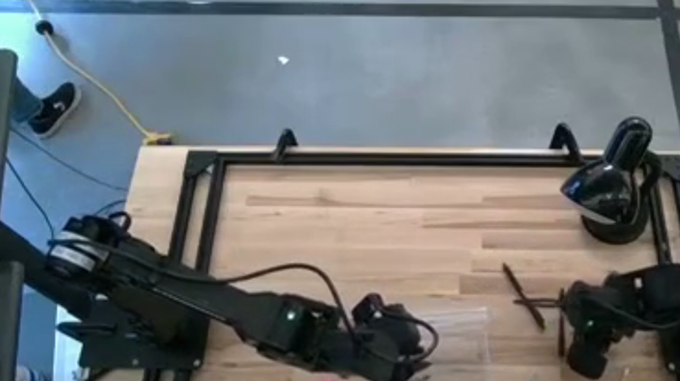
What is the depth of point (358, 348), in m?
0.67
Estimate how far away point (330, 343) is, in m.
0.68
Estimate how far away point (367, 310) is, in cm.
83.4
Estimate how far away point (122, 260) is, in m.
0.64
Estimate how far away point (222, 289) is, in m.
0.67
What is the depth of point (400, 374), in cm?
78.1
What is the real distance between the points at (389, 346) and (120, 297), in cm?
37.4
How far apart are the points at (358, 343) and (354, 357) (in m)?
0.02
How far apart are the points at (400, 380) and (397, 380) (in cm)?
1.6
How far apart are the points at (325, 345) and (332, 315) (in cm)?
3.9
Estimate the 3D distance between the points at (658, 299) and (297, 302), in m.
0.48
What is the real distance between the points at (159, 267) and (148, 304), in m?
0.24
